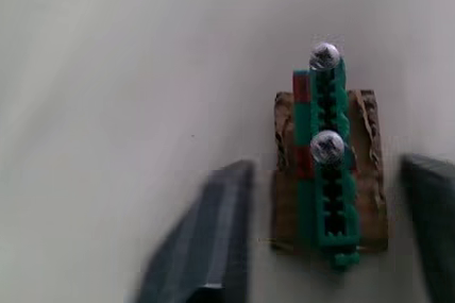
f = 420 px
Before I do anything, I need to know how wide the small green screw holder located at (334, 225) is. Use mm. Roughly 12 mm.
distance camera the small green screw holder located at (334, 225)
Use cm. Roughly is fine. Roughly 8 cm.
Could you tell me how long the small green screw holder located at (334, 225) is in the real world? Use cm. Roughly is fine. Roughly 5 cm.
